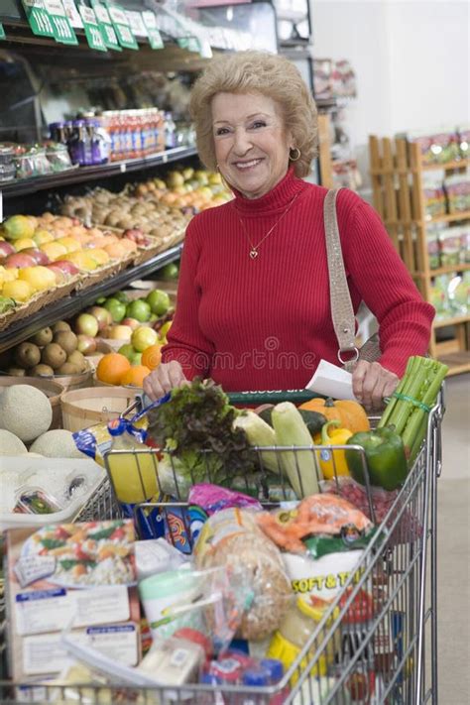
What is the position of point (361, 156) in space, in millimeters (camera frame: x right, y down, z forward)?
(1008, -1566, 8273)

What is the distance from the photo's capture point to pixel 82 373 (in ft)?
12.8

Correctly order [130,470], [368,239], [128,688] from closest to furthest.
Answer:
[128,688]
[130,470]
[368,239]

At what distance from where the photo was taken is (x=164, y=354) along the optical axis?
290cm

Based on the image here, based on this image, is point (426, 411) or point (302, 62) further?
point (302, 62)

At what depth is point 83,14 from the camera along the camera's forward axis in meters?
3.72

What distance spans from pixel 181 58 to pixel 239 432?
413 centimetres

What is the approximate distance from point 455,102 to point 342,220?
238 inches

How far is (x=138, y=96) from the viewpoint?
6.12 meters

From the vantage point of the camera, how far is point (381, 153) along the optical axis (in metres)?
7.62

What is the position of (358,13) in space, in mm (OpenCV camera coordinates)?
(960, -2638, 8070)

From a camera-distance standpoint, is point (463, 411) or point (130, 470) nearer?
point (130, 470)

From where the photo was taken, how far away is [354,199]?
2.68 meters

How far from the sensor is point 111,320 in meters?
4.91

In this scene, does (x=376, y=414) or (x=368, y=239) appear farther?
(x=368, y=239)

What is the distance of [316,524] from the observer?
1.57m

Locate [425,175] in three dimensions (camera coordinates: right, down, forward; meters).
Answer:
(1.46, -1.36, 7.94)

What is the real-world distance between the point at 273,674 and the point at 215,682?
3.0 inches

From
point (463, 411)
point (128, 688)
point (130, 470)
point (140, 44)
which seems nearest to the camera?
point (128, 688)

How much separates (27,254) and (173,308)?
4.90 feet

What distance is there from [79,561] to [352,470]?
0.51 m

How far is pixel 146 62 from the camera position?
5.73 metres

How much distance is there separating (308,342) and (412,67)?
241 inches
